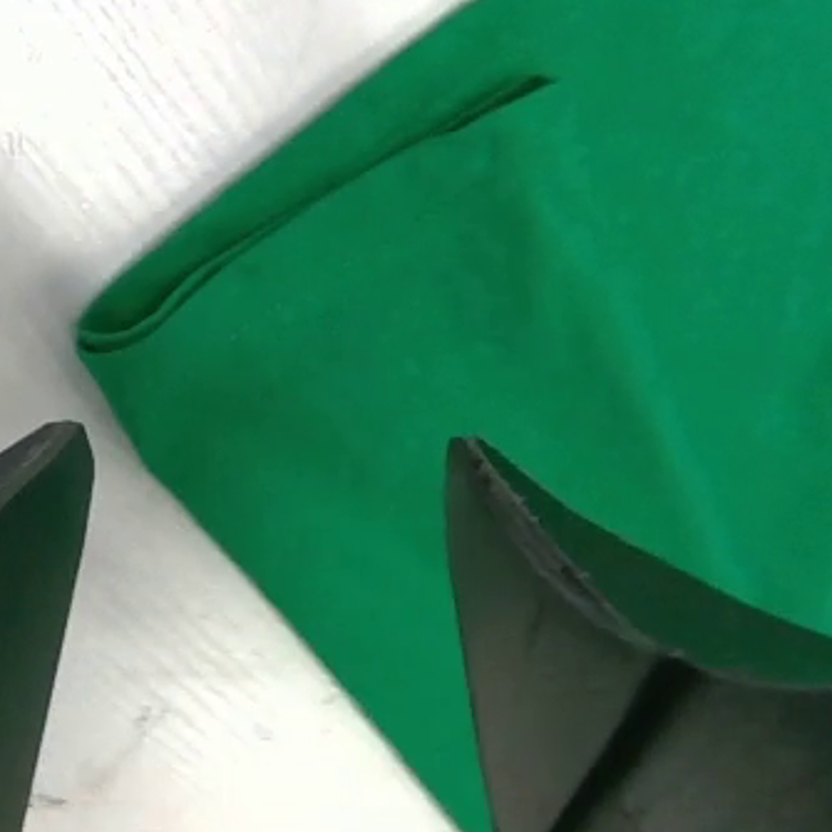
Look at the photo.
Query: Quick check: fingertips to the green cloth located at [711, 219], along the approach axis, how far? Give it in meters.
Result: 0.10 metres
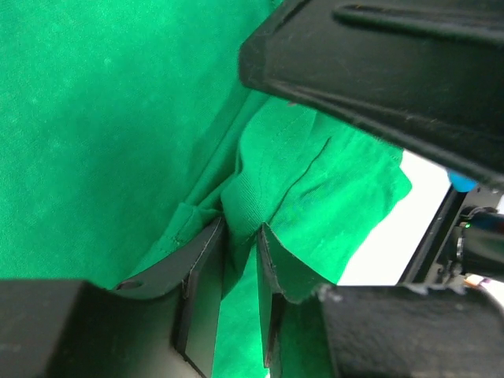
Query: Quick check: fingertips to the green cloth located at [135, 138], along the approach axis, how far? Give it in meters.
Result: 0.02 metres
